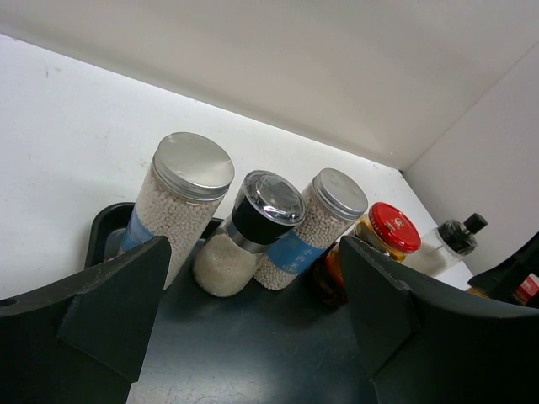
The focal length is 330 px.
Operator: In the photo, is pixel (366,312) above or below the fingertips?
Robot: below
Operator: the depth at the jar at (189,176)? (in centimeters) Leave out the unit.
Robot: 21.9
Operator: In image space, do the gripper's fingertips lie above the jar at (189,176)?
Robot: no
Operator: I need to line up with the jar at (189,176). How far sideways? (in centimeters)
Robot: left by 4.4
